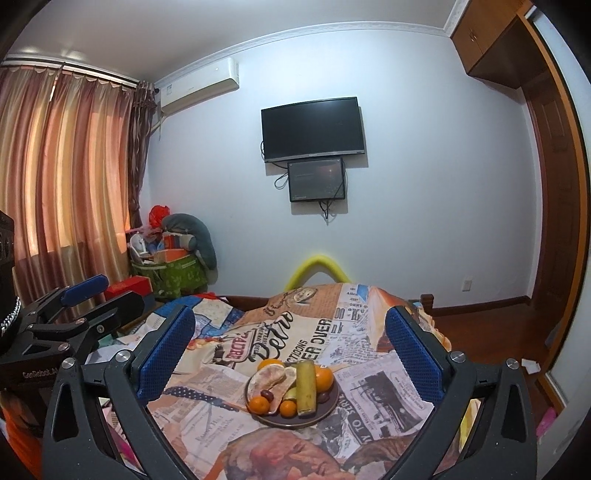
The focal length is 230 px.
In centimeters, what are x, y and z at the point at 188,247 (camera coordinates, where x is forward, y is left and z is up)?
(176.2, 82.3, -1.8)

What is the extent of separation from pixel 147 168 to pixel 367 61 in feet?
7.66

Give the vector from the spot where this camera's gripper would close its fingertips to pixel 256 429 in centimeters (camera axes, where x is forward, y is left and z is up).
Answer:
(17.9, 5.8, -29.5)

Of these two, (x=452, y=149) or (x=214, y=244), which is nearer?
(x=452, y=149)

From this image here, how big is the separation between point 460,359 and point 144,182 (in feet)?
8.46

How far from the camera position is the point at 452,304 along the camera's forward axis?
58.92 inches

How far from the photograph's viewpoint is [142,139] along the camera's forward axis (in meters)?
1.77

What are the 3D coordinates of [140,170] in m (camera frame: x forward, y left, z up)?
(1.844, 1.484, 0.741)

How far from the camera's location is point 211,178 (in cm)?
181.7

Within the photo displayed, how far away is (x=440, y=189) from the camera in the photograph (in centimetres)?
137.0

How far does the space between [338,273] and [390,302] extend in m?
0.91

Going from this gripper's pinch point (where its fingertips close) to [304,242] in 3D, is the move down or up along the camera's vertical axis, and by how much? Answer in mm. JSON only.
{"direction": "up", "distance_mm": 59}

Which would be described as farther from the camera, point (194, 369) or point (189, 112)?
point (189, 112)

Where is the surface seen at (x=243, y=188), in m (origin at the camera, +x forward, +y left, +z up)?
(1.761, 0.363, 0.447)

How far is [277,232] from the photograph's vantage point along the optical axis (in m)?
1.76

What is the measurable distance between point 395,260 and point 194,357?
58.23 inches

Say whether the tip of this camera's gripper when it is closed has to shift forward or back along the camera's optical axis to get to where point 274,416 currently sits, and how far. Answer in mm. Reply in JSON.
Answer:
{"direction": "forward", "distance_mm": 211}

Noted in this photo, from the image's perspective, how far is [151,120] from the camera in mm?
1834

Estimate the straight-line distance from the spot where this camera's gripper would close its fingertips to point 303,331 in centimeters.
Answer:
60.0

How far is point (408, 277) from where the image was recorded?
1559 mm

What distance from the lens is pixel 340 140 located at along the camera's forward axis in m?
1.43

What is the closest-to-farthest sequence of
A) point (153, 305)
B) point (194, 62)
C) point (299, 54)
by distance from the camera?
point (153, 305) → point (299, 54) → point (194, 62)

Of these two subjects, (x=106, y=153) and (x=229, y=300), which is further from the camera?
(x=106, y=153)

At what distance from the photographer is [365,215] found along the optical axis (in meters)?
1.56

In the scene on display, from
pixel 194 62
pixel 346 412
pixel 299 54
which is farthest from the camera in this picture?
pixel 194 62

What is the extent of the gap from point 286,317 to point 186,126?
197.5 cm

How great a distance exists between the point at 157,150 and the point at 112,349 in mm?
1969
